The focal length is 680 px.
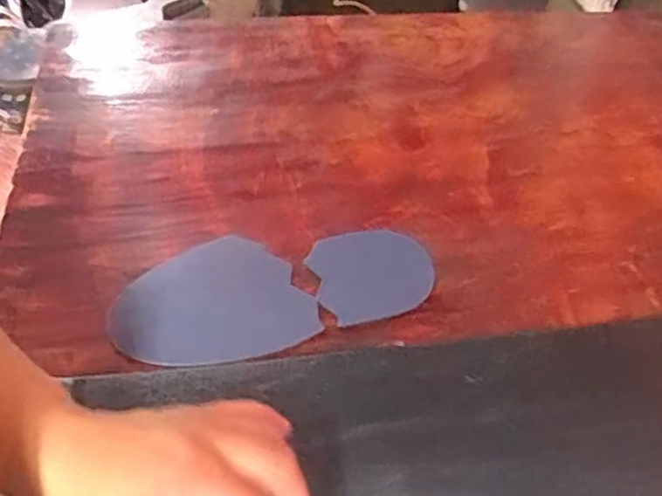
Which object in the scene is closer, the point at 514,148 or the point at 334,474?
the point at 334,474

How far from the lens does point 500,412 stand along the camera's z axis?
38.9 centimetres

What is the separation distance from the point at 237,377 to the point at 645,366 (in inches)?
9.64

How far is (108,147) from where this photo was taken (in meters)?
0.541

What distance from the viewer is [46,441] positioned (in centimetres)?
28.2

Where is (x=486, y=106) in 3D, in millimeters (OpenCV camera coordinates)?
(134, -122, 588)

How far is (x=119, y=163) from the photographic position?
0.527 meters

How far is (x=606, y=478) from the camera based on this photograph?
1.202 feet

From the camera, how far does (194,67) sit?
63.2cm

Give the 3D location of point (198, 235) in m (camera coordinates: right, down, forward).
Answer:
(-0.095, -0.009, 0.486)

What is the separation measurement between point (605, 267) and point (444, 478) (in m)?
0.204

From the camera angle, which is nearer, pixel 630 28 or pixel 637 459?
pixel 637 459

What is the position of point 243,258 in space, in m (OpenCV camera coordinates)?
(-0.061, 0.008, 0.469)

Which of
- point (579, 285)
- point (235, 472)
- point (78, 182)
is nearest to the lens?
point (235, 472)

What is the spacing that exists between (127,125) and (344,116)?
18.2 centimetres

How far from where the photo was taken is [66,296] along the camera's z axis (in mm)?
442

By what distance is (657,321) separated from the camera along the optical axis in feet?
1.432

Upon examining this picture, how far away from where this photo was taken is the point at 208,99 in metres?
0.588

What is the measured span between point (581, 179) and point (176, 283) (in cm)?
32.0

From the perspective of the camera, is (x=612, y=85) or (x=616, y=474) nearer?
(x=616, y=474)

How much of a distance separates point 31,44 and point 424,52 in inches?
21.36

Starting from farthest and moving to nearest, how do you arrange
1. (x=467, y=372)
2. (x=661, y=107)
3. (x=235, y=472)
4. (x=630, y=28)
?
1. (x=630, y=28)
2. (x=661, y=107)
3. (x=467, y=372)
4. (x=235, y=472)

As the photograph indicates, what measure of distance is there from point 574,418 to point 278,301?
193 mm
